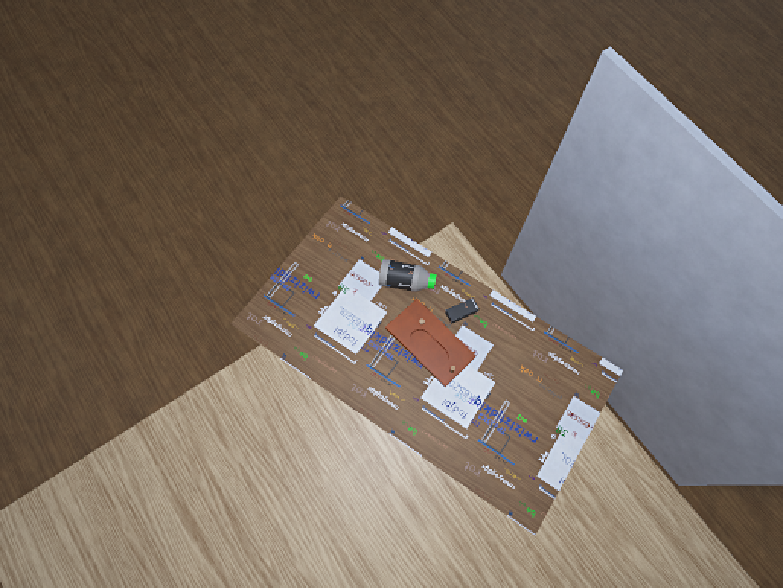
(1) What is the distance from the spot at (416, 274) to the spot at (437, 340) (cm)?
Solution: 13 centimetres
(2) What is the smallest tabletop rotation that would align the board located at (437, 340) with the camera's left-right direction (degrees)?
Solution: 47°
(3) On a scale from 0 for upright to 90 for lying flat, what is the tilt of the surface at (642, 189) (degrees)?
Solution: 0°
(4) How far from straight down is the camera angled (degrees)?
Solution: 22°
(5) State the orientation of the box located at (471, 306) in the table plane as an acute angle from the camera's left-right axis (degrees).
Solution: 25°
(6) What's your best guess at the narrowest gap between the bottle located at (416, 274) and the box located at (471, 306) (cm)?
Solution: 5 centimetres
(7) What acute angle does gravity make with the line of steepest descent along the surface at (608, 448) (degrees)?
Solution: 90°
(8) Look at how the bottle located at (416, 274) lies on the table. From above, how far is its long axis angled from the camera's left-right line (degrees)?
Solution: 11°
